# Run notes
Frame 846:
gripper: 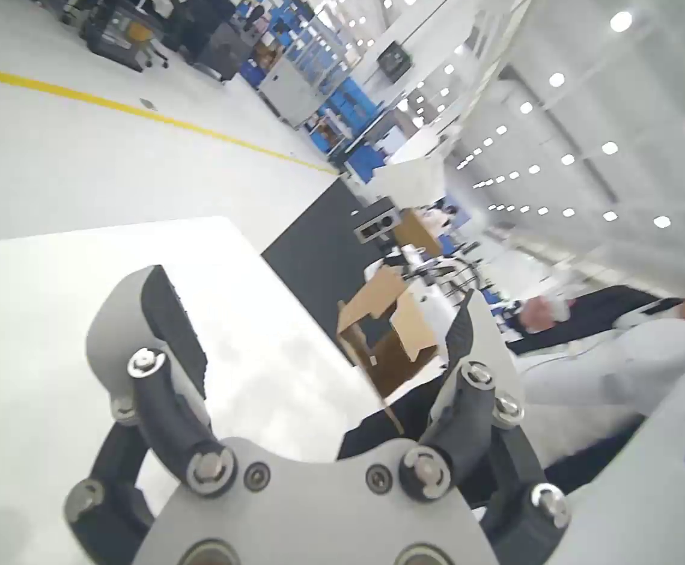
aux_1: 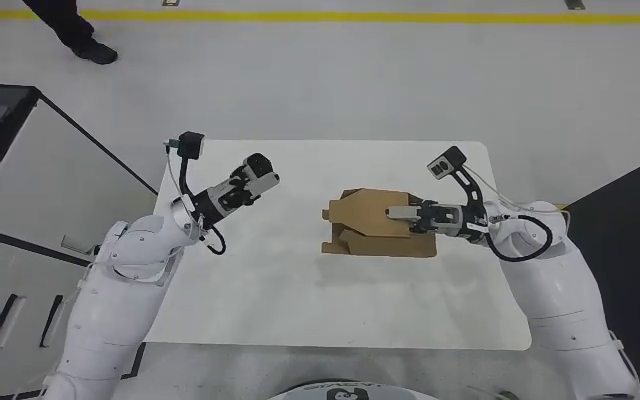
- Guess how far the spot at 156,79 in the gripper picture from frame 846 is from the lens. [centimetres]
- approx. 235 centimeters
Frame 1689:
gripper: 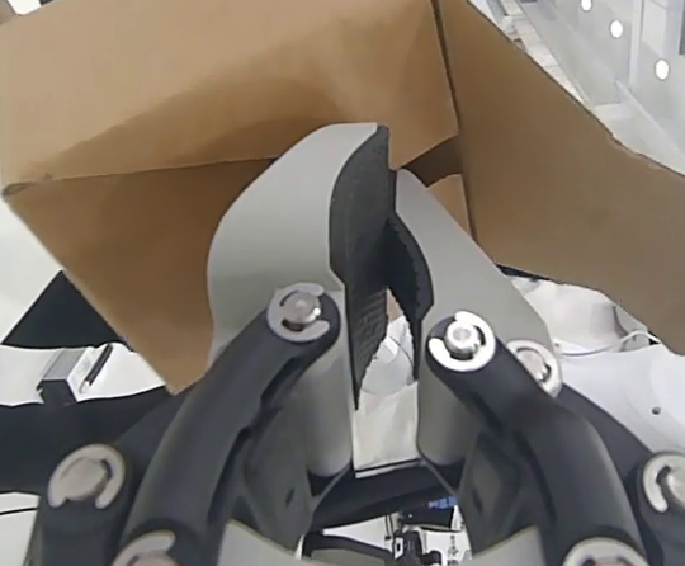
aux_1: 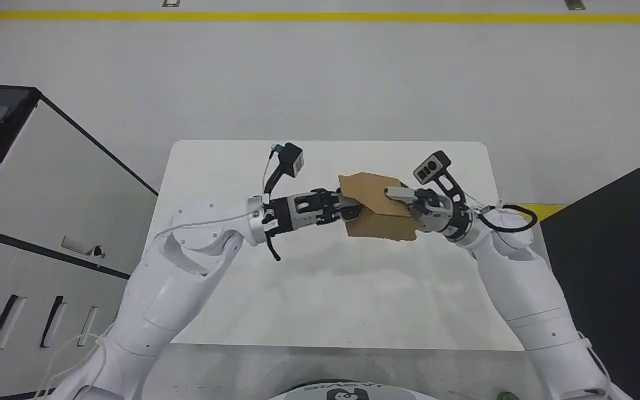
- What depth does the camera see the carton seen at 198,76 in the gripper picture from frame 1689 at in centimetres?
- approx. 12 centimeters
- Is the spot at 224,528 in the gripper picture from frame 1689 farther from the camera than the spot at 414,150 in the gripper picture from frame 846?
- no
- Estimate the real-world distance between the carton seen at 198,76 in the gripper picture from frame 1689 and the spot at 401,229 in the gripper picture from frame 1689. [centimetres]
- approx. 5 centimeters
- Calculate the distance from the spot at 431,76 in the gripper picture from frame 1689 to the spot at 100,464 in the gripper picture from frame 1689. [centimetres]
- approx. 10 centimeters
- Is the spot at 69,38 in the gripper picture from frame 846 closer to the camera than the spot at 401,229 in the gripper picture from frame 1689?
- no
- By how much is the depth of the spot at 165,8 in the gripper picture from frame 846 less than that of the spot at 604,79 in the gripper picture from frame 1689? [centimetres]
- 456 centimeters
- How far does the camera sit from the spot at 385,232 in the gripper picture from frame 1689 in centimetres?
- approx. 12 centimeters
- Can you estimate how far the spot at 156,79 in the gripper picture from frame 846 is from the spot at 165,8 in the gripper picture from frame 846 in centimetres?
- approx. 62 centimeters
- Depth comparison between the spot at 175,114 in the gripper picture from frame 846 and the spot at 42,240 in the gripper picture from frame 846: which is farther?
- the spot at 175,114 in the gripper picture from frame 846
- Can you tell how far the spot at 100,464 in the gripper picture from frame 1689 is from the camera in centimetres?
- approx. 8 centimeters
